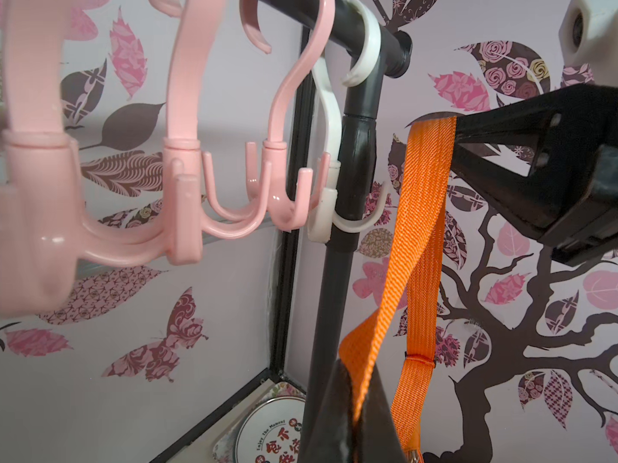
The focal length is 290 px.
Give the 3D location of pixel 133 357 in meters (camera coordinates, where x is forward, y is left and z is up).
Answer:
(0.576, 0.305, -0.208)

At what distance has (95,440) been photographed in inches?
22.14

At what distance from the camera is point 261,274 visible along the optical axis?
0.769m

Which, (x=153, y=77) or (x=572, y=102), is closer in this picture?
(x=572, y=102)

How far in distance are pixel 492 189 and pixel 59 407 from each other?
64.9 cm

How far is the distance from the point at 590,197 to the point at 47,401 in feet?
2.180

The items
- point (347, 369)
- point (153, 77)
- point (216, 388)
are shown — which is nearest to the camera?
point (347, 369)

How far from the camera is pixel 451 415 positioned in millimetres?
585

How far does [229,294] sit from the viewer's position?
2.327 feet

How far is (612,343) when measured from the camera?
1.287 ft

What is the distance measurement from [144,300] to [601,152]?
622 mm

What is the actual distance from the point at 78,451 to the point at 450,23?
2.948ft

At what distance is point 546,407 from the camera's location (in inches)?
18.42

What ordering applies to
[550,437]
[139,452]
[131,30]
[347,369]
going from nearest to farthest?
1. [347,369]
2. [131,30]
3. [550,437]
4. [139,452]

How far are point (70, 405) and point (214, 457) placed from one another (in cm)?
27.3

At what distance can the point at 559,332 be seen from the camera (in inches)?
17.08

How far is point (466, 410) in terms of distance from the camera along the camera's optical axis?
56.2 cm

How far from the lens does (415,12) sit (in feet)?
1.533

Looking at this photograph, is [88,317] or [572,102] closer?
[572,102]

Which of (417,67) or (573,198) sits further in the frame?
(417,67)

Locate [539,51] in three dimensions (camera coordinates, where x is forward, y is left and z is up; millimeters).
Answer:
(368, -341, 249)

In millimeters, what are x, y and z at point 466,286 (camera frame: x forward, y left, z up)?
(516, -300, -97)

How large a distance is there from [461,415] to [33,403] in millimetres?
710
